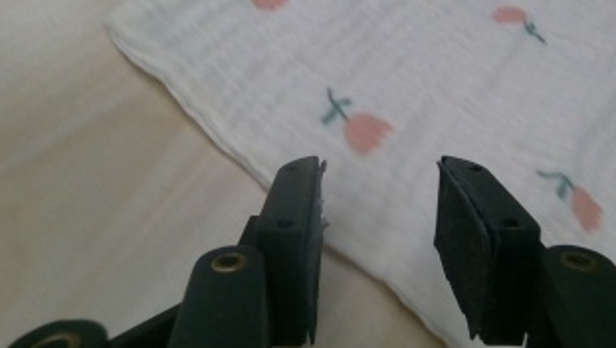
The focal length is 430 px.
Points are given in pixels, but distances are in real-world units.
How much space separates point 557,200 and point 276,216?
0.115 meters

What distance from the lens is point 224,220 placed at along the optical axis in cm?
13.5

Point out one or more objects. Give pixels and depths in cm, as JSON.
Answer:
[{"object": "cloth", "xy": [513, 76], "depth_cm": 17.1}]

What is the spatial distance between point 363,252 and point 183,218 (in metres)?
0.056

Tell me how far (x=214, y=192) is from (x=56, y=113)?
0.060m

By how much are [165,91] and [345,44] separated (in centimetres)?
7.2

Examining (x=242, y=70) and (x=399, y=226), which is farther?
(x=242, y=70)

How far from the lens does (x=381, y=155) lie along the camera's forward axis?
150 millimetres

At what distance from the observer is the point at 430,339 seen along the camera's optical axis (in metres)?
0.125

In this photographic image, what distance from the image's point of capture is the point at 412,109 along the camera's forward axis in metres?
0.160

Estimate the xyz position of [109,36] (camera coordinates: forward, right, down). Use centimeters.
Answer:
(16.3, -7.3, -5.1)

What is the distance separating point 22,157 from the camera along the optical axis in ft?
0.456

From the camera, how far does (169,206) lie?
0.136 m

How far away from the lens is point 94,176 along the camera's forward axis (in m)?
0.138

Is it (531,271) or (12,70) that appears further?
(12,70)

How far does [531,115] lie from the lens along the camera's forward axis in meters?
0.162

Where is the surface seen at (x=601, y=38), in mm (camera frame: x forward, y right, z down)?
(189, 137, -63)
